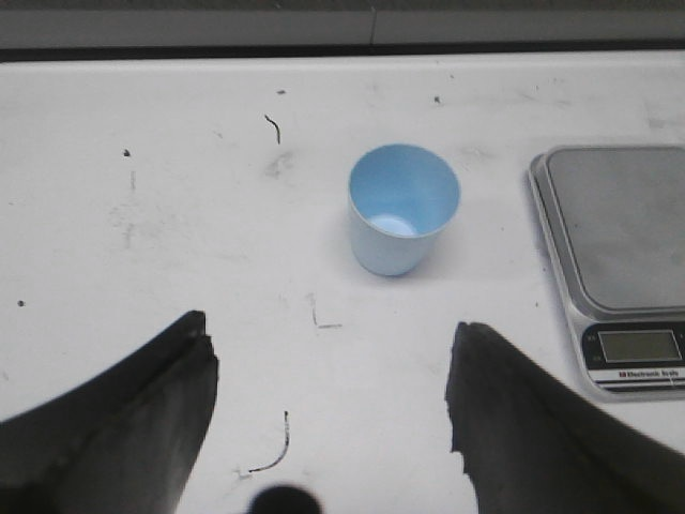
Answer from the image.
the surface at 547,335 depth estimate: 38.6 cm
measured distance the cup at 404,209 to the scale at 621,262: 16.0 cm
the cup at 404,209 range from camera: 41.4 cm
